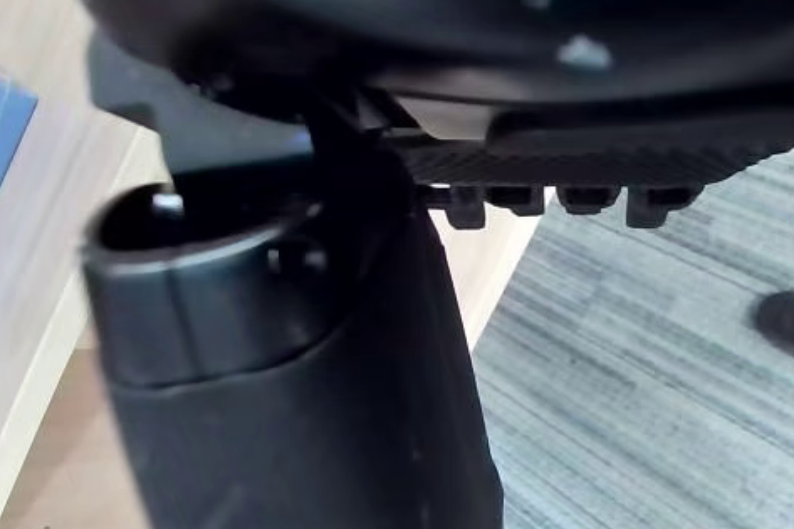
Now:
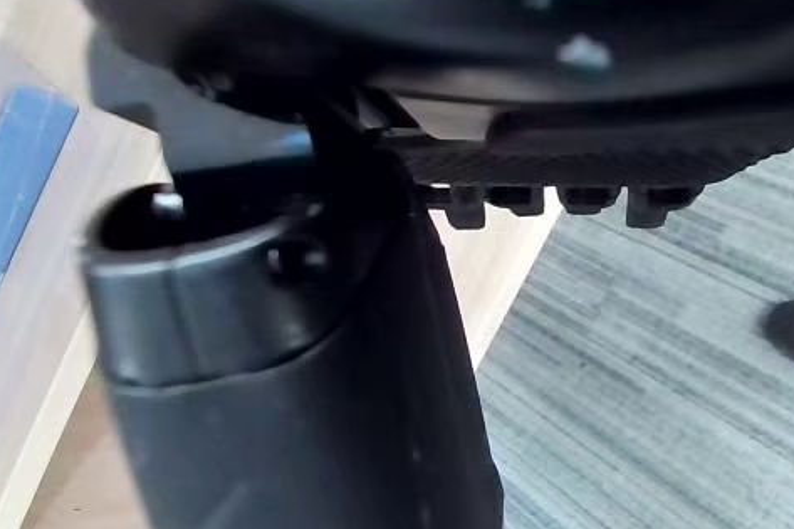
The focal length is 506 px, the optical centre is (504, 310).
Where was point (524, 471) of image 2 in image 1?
[515, 469]
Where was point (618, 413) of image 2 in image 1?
[610, 408]
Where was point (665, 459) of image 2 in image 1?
[658, 453]
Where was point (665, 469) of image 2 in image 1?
[659, 463]
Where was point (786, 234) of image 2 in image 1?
[774, 225]
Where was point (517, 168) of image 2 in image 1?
on the gripper
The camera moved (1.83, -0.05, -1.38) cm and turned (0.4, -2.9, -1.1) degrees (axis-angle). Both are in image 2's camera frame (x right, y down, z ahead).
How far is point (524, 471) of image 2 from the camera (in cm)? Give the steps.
In image 1: (515, 469)
Lens distortion: small
Without the rotation = (515, 469) rotated by (-0.4, 2.9, 1.1) degrees = (538, 474)
Shift in x = 538 - 524 = 14 px
Pixels from centre = 538 - 504 = 34 px
Depth = (focal length × move right - pixels from centre × move ahead) / shift = (506 × 1.83 - 34 × (-1.38)) / 14 = (925.98 - (-46.92)) / 14 = 972.9 / 14 = 69.5 cm
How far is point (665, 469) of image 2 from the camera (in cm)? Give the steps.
In image 1: (659, 463)
Lens distortion: small
Without the rotation = (659, 463) rotated by (-0.4, 2.9, 1.1) degrees = (685, 473)
Shift in x = 685 - 665 = 20 px
Pixels from centre = 685 - 504 = 181 px
Depth = (focal length × move right - pixels from centre × move ahead) / shift = (506 × 1.83 - 181 × (-1.38)) / 20 = (925.98 - (-249.78)) / 20 = 1175.76 / 20 = 58.8 cm
